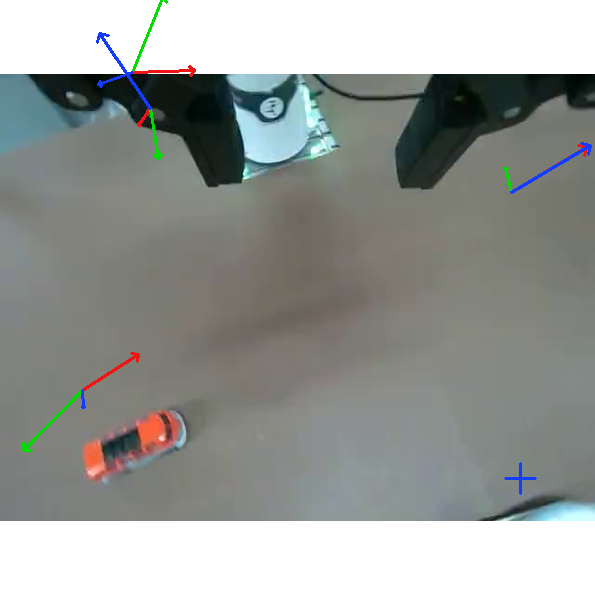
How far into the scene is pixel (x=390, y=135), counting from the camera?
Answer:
0.680 m.
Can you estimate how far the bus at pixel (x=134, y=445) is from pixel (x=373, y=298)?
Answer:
0.387 m.
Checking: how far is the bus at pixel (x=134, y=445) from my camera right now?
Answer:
0.456 m.
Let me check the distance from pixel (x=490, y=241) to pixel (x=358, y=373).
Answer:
0.303 m.
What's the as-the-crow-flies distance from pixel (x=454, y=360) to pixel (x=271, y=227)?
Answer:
0.358 m.
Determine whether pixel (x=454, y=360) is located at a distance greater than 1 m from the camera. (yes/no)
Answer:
No.
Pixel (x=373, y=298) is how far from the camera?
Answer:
0.554 m.
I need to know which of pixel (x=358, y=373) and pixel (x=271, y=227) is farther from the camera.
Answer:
Pixel (x=271, y=227).
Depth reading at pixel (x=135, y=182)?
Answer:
0.699 m.
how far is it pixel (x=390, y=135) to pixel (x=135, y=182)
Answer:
0.500 m.
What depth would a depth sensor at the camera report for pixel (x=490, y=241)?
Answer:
0.571 m.
